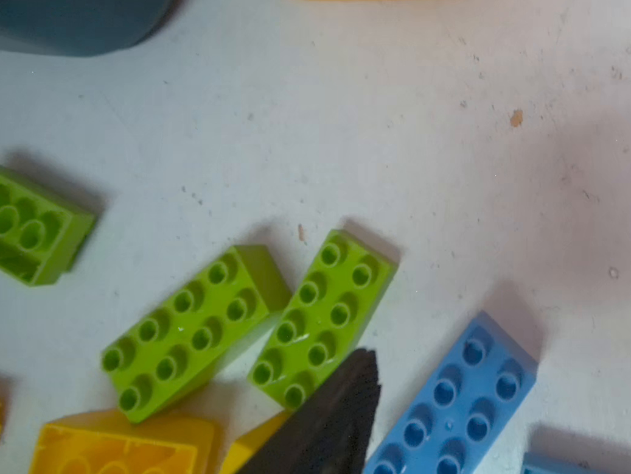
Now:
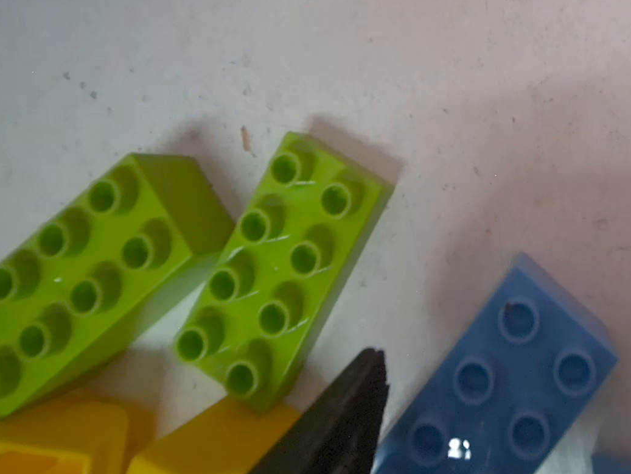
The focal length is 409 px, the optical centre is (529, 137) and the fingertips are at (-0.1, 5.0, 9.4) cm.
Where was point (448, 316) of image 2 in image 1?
[430, 355]
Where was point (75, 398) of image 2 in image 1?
[174, 415]
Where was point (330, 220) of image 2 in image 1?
[356, 289]
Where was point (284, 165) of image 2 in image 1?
[329, 252]
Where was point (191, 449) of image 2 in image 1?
[254, 442]
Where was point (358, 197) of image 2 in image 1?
[375, 273]
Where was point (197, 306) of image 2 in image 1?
[266, 347]
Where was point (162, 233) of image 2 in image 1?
[251, 297]
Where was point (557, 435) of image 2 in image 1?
[495, 430]
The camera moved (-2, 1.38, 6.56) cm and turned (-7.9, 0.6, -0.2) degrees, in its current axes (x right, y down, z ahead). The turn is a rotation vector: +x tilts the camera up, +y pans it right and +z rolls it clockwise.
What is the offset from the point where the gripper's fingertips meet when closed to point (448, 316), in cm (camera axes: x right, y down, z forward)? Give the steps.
Match in image 1: (430, 355)
Lens distortion: small, but non-square pixels can throw off triangulation
Depth by eye ≈ 11.6 cm
Right of the camera ≈ -2.3 cm
Down from the camera ≈ 4.8 cm
Offset = (right, down, depth) - fingertips = (-2.3, 4.8, 11.6) - (-0.1, 5.0, 9.4) = (-2.2, -0.2, 2.2) cm
Between the fingers? no
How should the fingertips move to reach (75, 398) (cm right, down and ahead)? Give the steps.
Match in image 1: (174, 415)
Lens distortion: small
Corrected for the turn = (174, 415) rotated by (7.9, -0.6, 0.2) degrees = (194, 340)
Parallax in x = 194 - 75 = 119 px
Pixels from centre = 194 - 529 = -335 px
Depth = (focal length * move right - pixels from centre * move ahead) / parallax = (409 * (-2) - (-335) * 6.56) / 119 = (-818 - (-2197.6)) / 119 = 1379.6 / 119 = 11.6 cm
Right of the camera ≈ -12.9 cm
Down from the camera ≈ 7.0 cm
Offset = (right, down, depth) - fingertips = (-12.9, 7.0, 11.6) - (-0.1, 5.0, 9.4) = (-12.8, 2.0, 2.2) cm
Between the fingers? no
